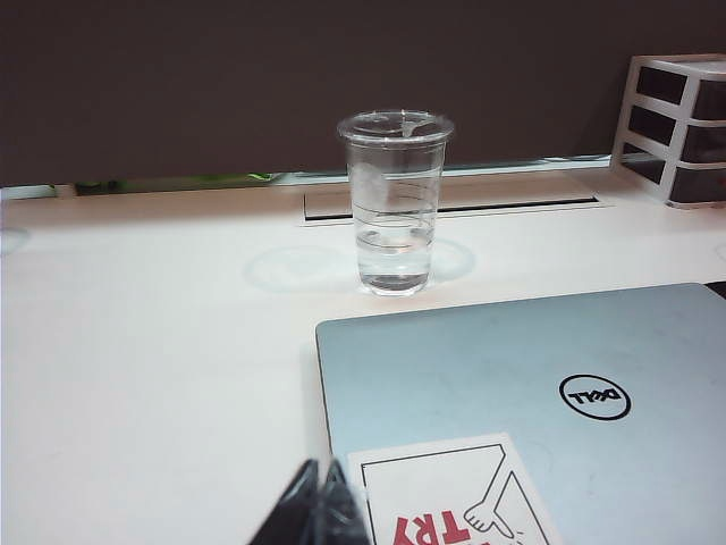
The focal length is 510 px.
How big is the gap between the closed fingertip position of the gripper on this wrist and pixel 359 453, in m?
0.189

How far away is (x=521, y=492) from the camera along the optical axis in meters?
0.254

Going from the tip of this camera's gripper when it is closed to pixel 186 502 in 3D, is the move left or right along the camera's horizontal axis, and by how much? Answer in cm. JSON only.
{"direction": "left", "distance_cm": 8.9}

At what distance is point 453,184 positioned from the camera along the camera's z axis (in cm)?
71.8

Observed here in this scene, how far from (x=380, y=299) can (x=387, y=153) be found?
0.428 ft

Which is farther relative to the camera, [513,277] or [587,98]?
[587,98]

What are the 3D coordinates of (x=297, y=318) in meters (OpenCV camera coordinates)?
(-0.062, 0.037, 0.426)

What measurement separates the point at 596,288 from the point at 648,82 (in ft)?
1.175

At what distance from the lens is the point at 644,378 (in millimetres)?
327

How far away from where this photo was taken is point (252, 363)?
0.374 meters

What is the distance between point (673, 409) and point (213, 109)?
591 mm

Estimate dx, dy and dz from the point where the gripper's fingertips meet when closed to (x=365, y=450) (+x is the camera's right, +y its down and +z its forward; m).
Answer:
(0.006, 0.057, 0.182)

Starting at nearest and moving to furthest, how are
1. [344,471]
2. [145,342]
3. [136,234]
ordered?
[344,471], [145,342], [136,234]

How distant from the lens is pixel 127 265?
0.511 m

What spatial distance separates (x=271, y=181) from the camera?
28.93 inches

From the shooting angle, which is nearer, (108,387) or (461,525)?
(461,525)

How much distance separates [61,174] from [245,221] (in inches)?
10.73

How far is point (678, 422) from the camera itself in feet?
0.964

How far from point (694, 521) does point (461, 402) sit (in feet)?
0.411

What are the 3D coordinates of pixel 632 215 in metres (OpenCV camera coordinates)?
(0.309, -0.070, 0.616)

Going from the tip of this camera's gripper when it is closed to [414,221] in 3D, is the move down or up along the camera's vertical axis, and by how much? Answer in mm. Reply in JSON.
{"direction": "up", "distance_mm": 81}

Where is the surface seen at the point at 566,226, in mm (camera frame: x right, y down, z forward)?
(220, -54, 587)

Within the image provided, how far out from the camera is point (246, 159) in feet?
2.279

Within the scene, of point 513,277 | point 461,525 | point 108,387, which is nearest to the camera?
point 461,525

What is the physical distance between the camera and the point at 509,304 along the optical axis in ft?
1.325

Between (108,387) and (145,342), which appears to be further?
(145,342)

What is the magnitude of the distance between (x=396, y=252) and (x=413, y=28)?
349 millimetres
